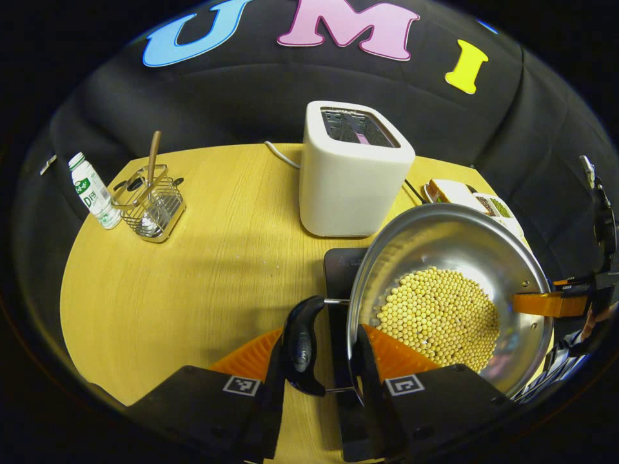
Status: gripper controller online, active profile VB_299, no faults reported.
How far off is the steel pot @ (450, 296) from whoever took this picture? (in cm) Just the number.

19.0

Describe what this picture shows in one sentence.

A gripper with orange fingers holds a metal pan of round, yellowish beans by its handle over a wooden table, with a white appliance, a wire basket and a white bottle nearby and coloured letters on a black backdrop.

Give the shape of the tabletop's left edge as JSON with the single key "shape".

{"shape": "curved"}

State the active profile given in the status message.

The active profile is VB_299.

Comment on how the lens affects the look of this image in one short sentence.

The view has strong fisheye distortion with dark corners.

